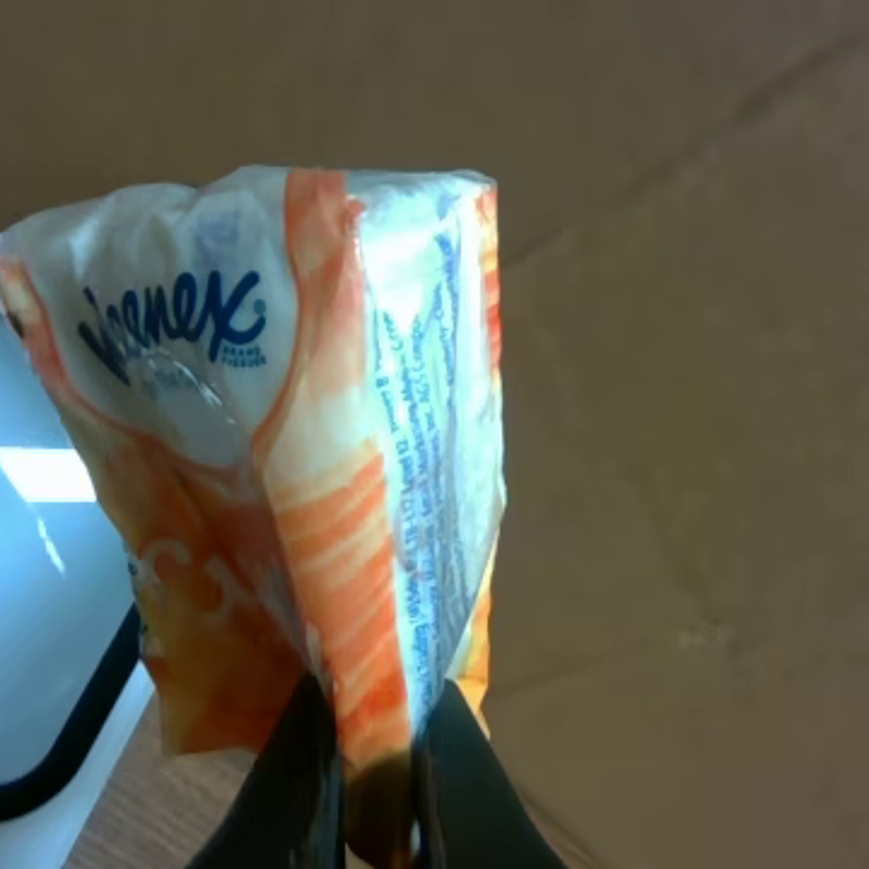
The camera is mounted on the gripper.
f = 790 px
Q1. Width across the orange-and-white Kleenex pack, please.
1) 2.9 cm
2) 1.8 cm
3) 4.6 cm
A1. 3) 4.6 cm

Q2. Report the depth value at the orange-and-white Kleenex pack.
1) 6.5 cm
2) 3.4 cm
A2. 1) 6.5 cm

